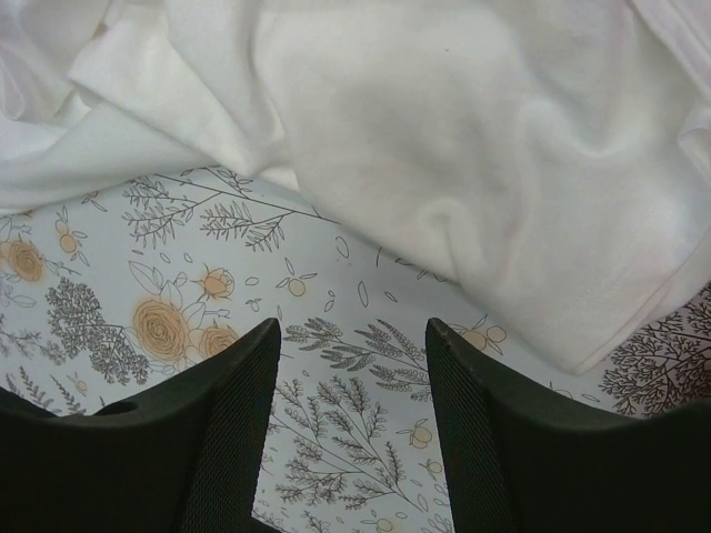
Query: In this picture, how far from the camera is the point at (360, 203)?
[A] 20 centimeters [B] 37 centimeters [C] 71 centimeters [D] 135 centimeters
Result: [A]
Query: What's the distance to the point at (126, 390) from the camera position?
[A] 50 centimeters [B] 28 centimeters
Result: [B]
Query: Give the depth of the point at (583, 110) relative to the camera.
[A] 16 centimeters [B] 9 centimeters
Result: [A]
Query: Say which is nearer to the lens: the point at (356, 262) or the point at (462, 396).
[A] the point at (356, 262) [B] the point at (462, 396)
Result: [B]
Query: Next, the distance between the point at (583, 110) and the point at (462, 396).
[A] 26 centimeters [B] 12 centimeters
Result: [B]
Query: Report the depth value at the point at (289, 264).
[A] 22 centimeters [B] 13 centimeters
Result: [A]
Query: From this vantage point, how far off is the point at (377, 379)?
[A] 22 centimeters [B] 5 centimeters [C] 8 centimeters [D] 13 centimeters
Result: [A]
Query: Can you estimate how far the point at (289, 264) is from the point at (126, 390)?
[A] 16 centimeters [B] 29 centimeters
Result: [A]
